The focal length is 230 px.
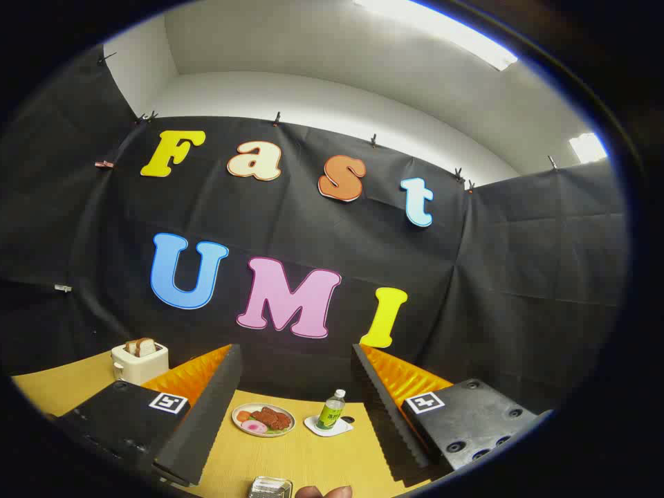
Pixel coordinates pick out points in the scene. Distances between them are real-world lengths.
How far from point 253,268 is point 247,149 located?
1.916 feet

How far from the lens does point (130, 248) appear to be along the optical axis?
67.7cm

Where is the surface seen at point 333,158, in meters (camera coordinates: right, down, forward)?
(0.015, -0.440, 0.898)

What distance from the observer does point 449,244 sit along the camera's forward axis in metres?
0.96

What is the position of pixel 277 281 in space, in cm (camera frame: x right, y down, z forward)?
(-19.5, 13.2, 78.6)

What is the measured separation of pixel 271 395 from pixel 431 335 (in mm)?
775

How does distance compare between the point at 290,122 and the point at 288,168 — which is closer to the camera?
the point at 288,168

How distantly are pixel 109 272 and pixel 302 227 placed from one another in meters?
0.92

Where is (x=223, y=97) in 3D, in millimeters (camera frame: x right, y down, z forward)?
(-596, -1058, 941)

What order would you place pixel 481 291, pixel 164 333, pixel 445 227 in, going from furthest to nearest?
1. pixel 445 227
2. pixel 481 291
3. pixel 164 333

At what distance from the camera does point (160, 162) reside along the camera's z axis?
0.74 metres

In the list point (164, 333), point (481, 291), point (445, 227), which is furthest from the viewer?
point (445, 227)

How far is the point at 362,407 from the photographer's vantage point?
667 millimetres

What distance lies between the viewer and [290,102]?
103.2 centimetres

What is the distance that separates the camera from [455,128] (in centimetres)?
130.6

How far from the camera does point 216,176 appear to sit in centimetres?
79.6

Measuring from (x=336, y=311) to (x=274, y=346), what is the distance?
0.28 meters

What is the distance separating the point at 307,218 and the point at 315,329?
47.7 cm

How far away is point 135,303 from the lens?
662mm

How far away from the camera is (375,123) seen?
111.1 centimetres

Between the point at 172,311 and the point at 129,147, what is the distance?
994 millimetres

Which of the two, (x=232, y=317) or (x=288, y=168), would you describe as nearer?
(x=232, y=317)

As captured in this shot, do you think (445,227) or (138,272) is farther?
(445,227)
